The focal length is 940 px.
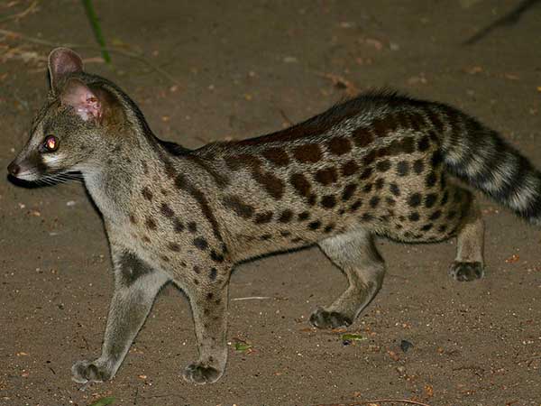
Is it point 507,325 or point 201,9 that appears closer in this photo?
point 507,325

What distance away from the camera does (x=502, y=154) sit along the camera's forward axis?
275 inches

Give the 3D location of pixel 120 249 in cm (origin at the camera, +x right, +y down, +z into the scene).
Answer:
(-101, 31, 635)

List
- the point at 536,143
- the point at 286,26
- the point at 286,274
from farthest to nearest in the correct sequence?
1. the point at 286,26
2. the point at 536,143
3. the point at 286,274

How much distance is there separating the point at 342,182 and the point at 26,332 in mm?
2433

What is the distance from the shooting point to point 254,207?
6.40 metres

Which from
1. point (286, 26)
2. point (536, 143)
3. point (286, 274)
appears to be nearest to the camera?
point (286, 274)

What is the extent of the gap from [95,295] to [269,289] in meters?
1.30

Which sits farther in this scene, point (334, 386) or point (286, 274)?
point (286, 274)

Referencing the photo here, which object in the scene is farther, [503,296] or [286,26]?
[286,26]

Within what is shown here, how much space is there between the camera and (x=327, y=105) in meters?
9.29

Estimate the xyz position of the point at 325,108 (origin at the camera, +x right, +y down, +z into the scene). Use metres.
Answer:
(0.54, -0.92, 9.24)

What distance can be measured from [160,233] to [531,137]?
421 centimetres

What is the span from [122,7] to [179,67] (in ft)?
5.01

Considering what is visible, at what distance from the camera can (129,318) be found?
6.41m

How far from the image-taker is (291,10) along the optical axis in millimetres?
10953

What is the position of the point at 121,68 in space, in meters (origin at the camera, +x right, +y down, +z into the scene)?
(-1.53, -1.38, 9.70)

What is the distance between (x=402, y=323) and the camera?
265 inches

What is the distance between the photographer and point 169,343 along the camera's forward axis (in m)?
6.56

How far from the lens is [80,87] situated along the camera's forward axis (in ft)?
18.9

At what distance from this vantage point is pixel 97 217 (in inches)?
309

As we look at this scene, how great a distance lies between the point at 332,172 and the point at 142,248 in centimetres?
139

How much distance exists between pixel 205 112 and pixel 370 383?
3822 mm
